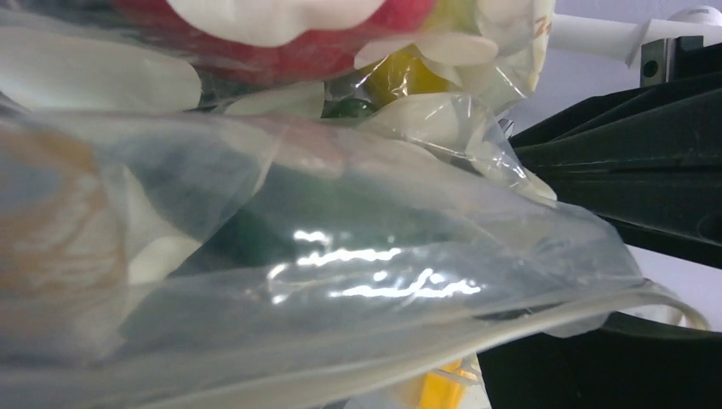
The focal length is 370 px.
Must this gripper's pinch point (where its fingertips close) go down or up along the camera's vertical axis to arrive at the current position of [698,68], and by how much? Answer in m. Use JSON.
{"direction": "up", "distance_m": 0.067}

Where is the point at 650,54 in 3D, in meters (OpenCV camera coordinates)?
(0.112, -0.058, 0.138)

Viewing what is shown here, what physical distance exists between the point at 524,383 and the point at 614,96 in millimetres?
112

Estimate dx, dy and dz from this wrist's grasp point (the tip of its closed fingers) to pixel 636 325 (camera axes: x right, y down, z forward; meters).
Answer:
(0.055, 0.004, -0.081)

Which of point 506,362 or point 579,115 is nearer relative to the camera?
point 506,362

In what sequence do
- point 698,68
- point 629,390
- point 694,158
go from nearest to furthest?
point 629,390 < point 694,158 < point 698,68

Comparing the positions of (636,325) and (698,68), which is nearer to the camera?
(636,325)

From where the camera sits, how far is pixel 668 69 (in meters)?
0.133

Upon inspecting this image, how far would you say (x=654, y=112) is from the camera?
9.8 centimetres

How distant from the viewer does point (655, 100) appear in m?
0.118

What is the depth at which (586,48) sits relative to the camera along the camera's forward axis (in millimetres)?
276

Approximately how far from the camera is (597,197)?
108 millimetres

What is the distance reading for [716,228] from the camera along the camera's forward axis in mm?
92

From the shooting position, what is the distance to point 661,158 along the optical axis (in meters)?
0.097

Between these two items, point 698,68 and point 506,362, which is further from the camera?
point 698,68

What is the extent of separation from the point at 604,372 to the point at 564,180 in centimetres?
6.7

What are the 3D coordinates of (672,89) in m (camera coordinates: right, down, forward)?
(0.101, -0.038, 0.116)

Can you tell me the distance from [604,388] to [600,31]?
0.295 meters

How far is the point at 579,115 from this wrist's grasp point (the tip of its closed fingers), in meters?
0.103

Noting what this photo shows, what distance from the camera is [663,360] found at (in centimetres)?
5.0

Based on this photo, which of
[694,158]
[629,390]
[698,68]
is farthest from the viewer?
[698,68]

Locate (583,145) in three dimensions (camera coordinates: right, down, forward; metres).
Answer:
(0.067, -0.018, 0.107)

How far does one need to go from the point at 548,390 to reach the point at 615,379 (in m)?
0.022

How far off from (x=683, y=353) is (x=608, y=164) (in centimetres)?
7.2

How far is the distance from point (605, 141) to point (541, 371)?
67 millimetres

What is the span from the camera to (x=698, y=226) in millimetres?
94
